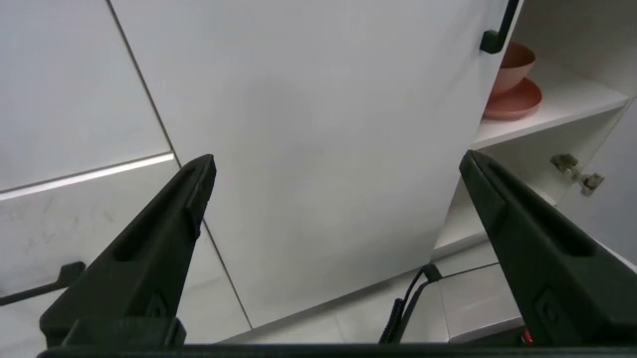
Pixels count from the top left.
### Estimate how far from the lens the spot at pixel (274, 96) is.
31.0 centimetres.

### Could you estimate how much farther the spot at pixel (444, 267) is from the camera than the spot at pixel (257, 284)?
29.5 centimetres.

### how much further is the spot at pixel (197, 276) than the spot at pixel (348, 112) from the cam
8.5 centimetres.

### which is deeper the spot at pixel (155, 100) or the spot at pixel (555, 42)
The spot at pixel (555, 42).

